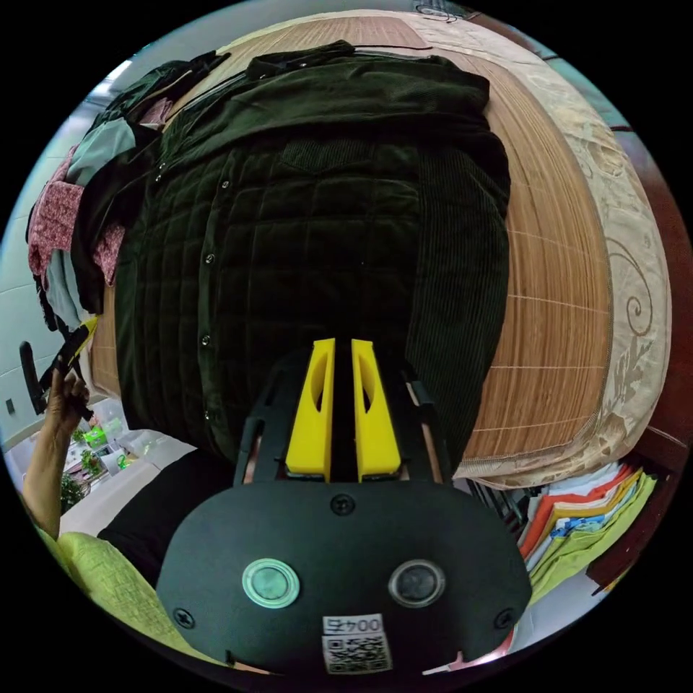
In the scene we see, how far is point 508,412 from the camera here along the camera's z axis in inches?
6.73

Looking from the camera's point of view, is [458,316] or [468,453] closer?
[458,316]

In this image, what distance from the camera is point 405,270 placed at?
155 mm

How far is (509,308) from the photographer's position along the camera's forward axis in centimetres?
15.9

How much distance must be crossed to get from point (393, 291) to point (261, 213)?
0.508ft

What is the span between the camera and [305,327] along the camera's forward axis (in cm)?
17.9

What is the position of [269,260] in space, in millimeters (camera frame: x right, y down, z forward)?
(-76, -85, 173)

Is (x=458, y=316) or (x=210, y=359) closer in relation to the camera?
(x=458, y=316)

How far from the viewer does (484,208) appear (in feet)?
0.40

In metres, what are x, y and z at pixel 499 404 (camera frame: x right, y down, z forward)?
(0.161, 0.058, 0.172)

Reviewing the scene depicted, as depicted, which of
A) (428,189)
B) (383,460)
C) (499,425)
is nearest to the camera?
(383,460)

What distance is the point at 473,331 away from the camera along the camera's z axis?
14.2 centimetres

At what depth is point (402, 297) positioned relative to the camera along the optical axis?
0.16 metres

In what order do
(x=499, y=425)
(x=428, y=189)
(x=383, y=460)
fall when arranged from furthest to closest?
(x=499, y=425) > (x=428, y=189) > (x=383, y=460)

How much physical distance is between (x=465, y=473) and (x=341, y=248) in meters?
0.28

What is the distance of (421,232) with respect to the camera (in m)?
0.14

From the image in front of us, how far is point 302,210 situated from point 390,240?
88 mm

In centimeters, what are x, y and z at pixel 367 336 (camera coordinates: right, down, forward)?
(1.7, -1.2, 17.4)

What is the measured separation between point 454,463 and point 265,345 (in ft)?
0.76

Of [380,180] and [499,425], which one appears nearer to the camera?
[380,180]

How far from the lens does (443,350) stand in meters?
0.16

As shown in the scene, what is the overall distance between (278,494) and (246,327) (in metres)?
0.18

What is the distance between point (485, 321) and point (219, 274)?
0.26 metres
